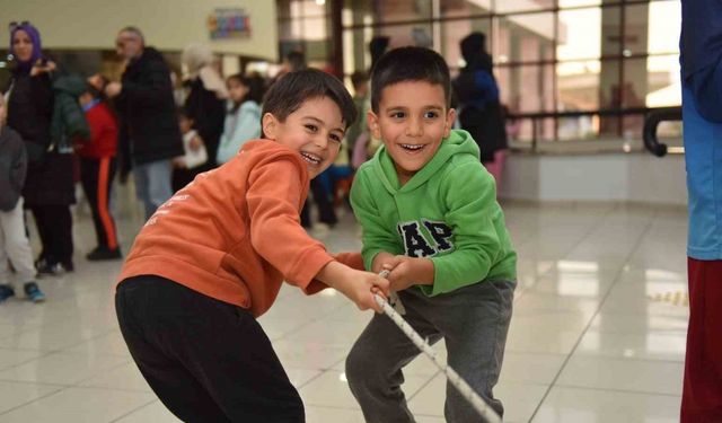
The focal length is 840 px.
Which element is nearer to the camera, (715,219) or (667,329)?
(715,219)

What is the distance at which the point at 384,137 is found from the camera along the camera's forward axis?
6.27 feet

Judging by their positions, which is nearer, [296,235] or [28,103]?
[296,235]

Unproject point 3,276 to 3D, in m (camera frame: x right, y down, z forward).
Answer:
(-1.87, 0.34, 4.42)

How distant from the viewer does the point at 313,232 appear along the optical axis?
21.7 feet

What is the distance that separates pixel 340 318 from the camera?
152 inches

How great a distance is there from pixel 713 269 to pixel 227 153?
481 cm

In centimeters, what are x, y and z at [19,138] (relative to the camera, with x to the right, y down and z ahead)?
(-174, -37, 430)

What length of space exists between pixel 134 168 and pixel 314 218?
2186mm

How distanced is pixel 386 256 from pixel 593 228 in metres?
4.93

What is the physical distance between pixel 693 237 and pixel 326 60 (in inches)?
513

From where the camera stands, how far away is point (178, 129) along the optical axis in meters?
5.55

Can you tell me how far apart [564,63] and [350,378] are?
8.12 m

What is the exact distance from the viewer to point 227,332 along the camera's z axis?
1629mm

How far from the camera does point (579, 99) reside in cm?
986

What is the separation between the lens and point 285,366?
10.2 ft

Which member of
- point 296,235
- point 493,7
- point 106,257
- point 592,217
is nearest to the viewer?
point 296,235

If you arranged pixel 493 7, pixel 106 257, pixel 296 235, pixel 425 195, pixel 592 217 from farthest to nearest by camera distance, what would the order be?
pixel 493 7 → pixel 592 217 → pixel 106 257 → pixel 425 195 → pixel 296 235

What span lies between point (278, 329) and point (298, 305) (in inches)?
20.0

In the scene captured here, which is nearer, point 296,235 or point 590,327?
point 296,235

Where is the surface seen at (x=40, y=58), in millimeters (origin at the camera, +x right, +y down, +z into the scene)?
(-1851, -885, 4867)

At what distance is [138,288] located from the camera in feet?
5.42

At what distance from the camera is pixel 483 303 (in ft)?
6.23
